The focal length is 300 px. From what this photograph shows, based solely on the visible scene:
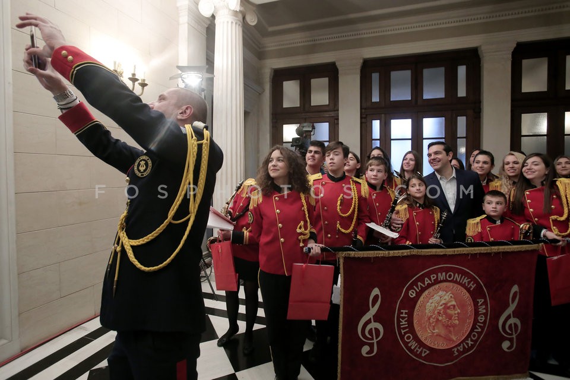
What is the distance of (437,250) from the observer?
165 centimetres

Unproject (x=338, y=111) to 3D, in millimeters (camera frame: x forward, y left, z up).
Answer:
(6312, -1124, 1652)

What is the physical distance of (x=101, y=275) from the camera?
284 cm

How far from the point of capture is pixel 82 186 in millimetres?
2645

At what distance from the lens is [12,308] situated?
2098mm

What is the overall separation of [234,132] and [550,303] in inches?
139

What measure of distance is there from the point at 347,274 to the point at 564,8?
21.4 feet

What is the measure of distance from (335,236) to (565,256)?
4.73ft

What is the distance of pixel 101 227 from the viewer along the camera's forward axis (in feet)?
9.32

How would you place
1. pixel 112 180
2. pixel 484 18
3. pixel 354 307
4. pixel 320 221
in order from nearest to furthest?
pixel 354 307 < pixel 320 221 < pixel 112 180 < pixel 484 18

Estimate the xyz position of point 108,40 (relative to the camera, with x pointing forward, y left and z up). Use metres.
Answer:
(2.85, 1.69, 1.43)

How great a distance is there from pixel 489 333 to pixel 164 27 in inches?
169

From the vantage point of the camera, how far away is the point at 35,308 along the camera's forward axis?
2.27 meters

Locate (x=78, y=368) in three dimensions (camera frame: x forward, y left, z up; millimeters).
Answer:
(2029, 1403, -1214)

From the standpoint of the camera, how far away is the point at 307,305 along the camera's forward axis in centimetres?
155

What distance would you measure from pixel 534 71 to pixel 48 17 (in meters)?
7.11

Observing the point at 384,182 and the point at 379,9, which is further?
the point at 379,9

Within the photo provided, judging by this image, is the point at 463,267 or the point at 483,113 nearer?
the point at 463,267

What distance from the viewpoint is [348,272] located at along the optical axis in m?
1.60

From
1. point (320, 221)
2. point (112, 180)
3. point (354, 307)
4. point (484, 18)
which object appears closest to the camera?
point (354, 307)

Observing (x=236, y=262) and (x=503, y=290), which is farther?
(x=236, y=262)

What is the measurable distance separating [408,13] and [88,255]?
6312 mm

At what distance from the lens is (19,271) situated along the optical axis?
2158 millimetres
